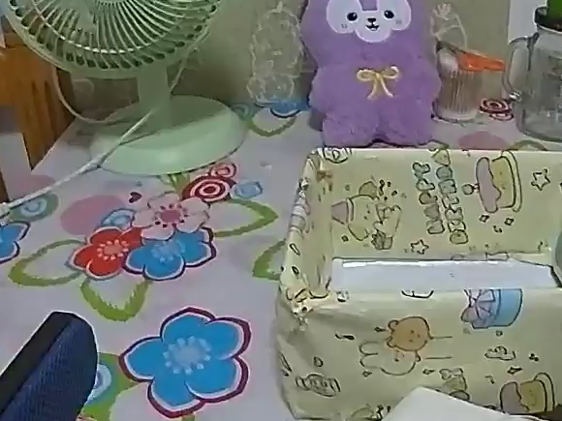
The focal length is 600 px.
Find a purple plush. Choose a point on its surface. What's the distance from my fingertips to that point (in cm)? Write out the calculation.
Where the fingertips would meet: at (339, 302), depth ≈ 13.1 cm
Purple plush: at (362, 23), depth ≈ 60.9 cm
Ahead = object depth - fingertip depth = 60.9 - 13.1 = 47.8 cm
Right of the fingertips ≈ 2.4 cm
Down from the fingertips ≈ -16.3 cm
Distance = √(ahead² + right² + down²) = √(47.8² + 2.4² + (-16.3)²) = 50.6 cm
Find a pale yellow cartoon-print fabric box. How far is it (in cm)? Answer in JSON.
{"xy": [514, 350], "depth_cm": 27.4}
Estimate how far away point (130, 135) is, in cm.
59.5
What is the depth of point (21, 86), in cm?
65.9
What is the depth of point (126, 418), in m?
0.304
